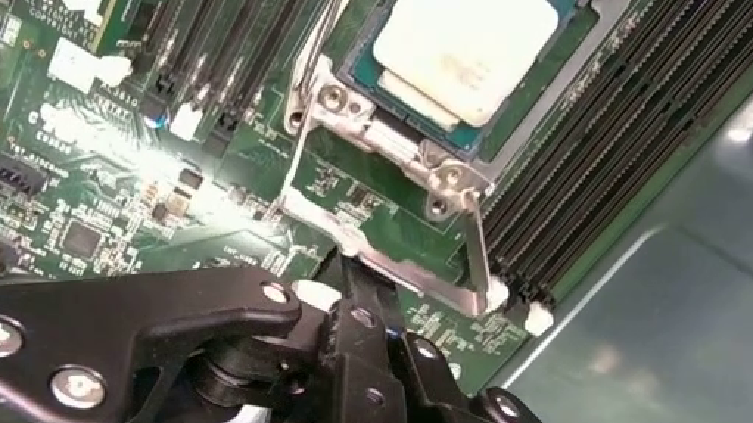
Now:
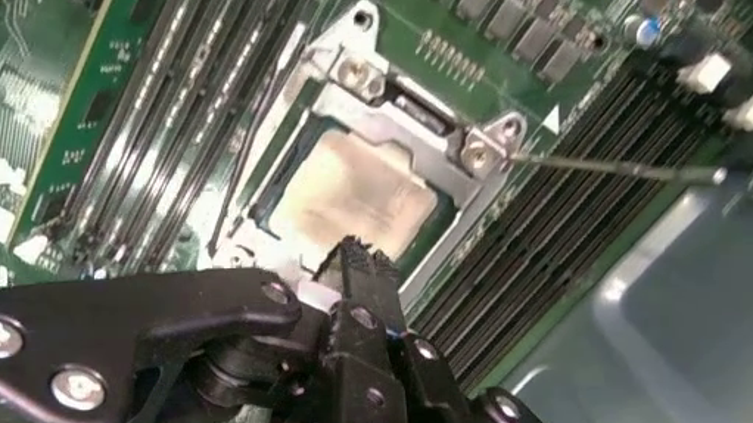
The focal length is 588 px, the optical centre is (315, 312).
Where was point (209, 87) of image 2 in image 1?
out of view
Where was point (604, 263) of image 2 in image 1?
[729, 104]
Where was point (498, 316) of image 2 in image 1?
[609, 171]
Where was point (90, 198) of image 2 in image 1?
[173, 27]
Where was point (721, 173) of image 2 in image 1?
out of view
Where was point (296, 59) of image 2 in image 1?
out of view
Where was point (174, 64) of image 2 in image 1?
out of view
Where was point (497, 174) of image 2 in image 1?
out of view
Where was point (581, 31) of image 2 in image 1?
out of view
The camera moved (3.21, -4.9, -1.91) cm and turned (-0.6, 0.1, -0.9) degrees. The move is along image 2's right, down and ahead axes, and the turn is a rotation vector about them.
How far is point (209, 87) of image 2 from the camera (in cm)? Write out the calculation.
Match in image 1: out of view, so can't triangulate
Depth ≈ 17.1 cm
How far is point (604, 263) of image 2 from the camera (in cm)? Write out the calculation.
Match in image 1: (729, 104)
Lens distortion: small
Corrected for the turn = (729, 104) rotated by (0.6, -0.1, 0.9) degrees = (732, 104)
Disparity in y = 104 − 263 = -159 px
Pixels from centre = 104 − 312 = -208 px
Depth = (focal length × move down − pixels from centre × move ahead) / disparity = (588 × (-4.9) − (-208) × (-1.91)) / (-159) = (-2881.2 − 397.28) / (-159) = -3278.48 / (-159) = 20.6 cm
